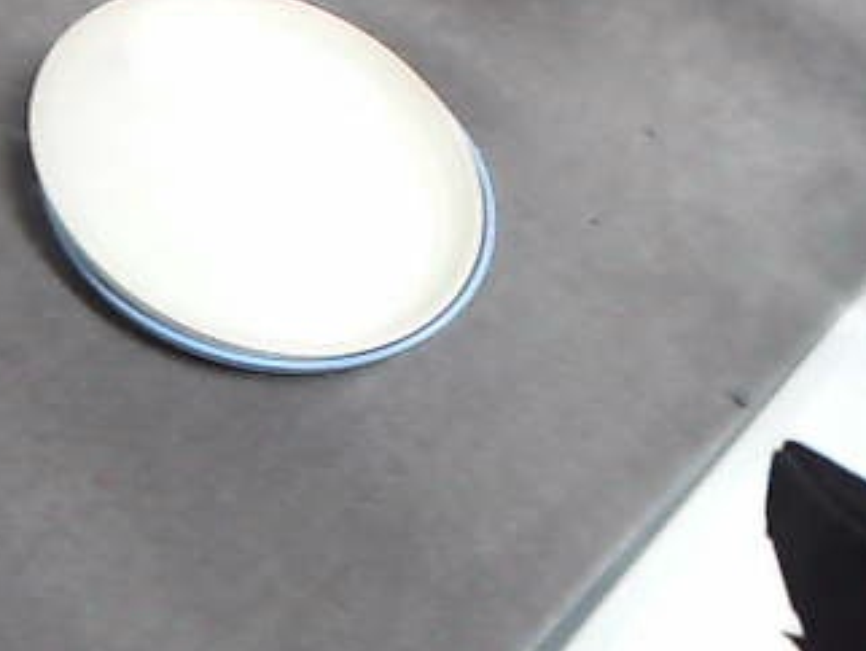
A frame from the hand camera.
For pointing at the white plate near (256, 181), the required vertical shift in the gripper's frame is down.
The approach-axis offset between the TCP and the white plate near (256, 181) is 16 inches.
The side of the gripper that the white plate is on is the left.
